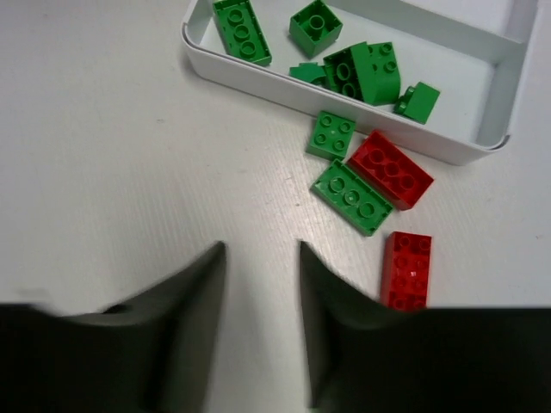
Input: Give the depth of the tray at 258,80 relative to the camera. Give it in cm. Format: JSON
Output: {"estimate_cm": 26.7}
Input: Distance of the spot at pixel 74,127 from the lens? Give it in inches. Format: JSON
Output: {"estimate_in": 11.2}
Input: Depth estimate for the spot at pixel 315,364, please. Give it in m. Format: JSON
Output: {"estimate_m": 0.083}
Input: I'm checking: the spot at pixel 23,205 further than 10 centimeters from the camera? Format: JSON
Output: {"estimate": true}
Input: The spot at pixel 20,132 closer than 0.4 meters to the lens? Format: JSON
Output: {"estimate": true}
